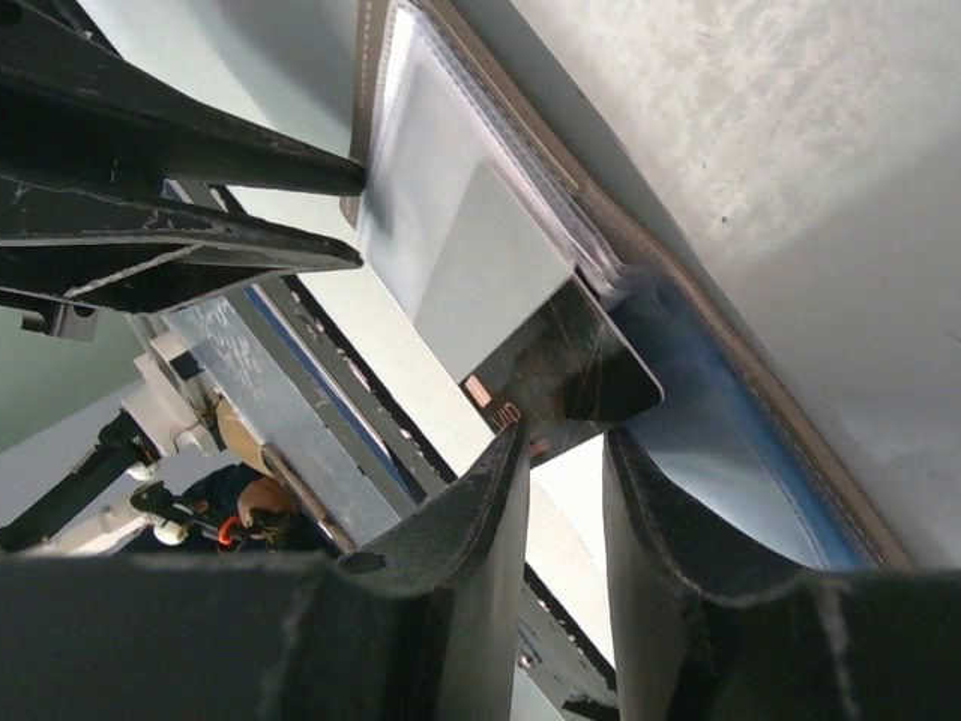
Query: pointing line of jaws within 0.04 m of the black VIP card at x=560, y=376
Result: Yes
